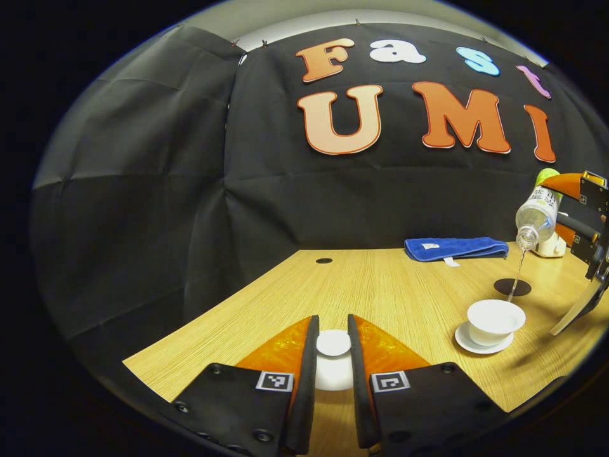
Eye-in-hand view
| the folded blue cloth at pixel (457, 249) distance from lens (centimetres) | 51.7 |
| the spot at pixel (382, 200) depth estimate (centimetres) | 64.6 |
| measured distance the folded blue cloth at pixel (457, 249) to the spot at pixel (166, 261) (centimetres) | 95.2 |
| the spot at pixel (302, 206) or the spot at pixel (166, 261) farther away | spot at pixel (302, 206) |
